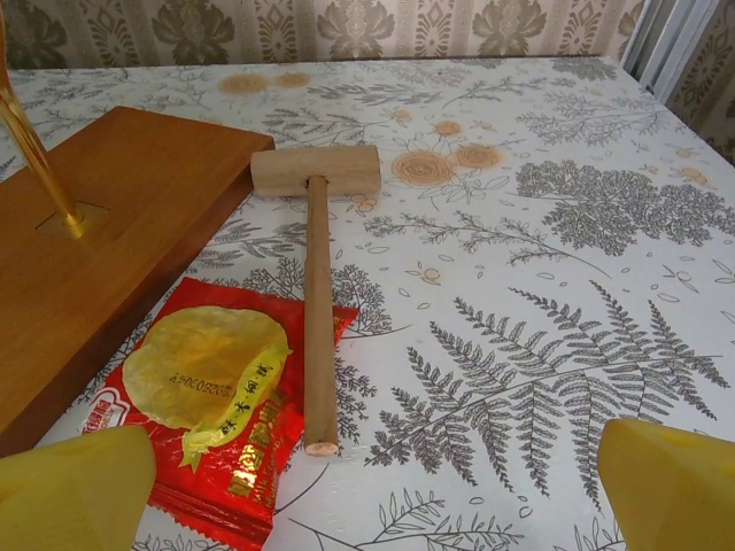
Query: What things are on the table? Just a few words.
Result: Wooden mallet, red packet, brown wooden block with gold stem
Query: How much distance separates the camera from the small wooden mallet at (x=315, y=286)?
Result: 7.7 inches
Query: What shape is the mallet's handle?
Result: The mallet's handle is a long, straight, thin rod.
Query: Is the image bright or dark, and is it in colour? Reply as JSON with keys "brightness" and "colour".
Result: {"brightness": "bright", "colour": true}
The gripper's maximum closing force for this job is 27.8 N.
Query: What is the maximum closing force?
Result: The maximum closing force is 27.8 N.
